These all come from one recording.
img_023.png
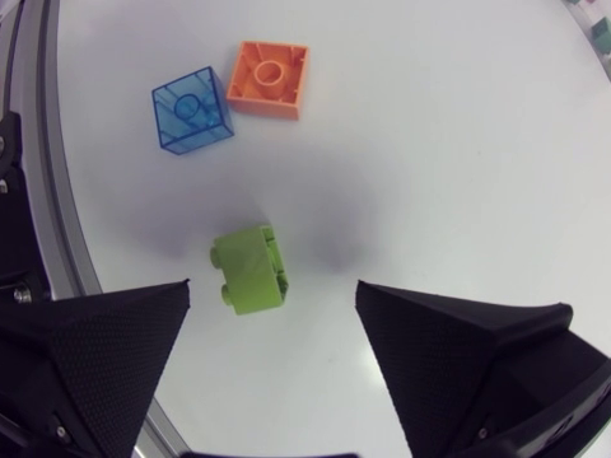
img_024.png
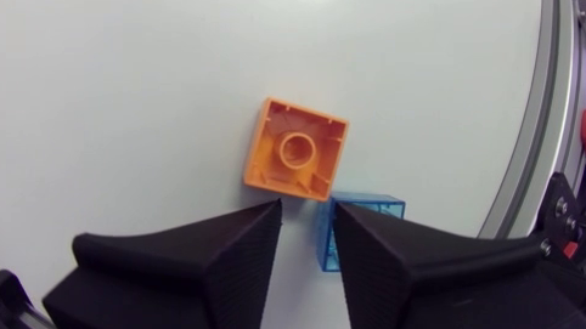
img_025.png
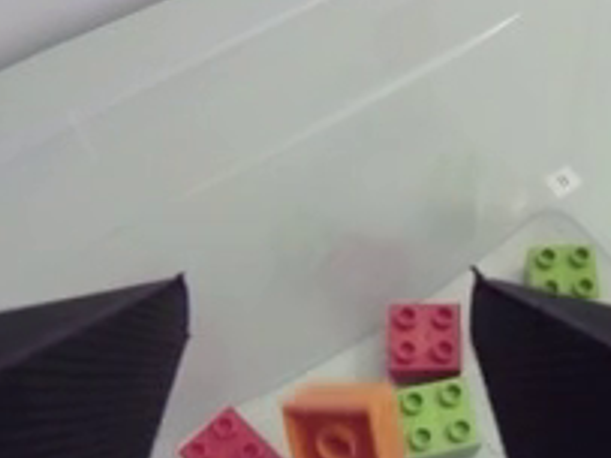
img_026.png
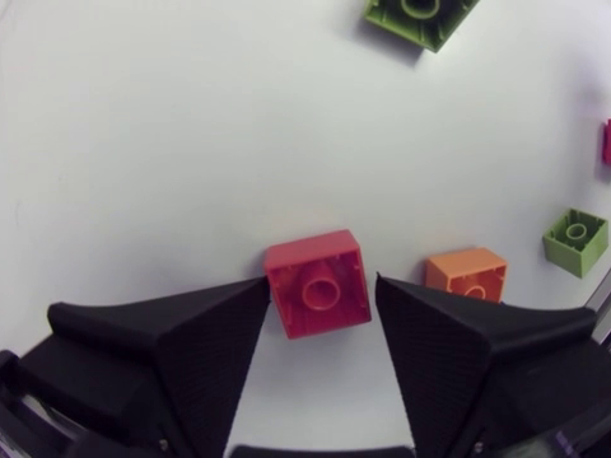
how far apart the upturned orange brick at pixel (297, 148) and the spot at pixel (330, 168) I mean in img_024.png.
0.015 m
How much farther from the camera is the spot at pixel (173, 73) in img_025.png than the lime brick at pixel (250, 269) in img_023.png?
0.068 m
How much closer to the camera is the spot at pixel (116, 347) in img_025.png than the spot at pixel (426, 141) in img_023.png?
0.053 m
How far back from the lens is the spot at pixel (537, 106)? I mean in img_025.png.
0.267 m
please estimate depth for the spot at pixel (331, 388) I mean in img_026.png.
0.143 m
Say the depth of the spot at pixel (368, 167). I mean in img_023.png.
0.135 m
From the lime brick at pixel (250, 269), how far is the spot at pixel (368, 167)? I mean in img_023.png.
0.073 m
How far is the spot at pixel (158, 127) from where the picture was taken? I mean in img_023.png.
0.113 m
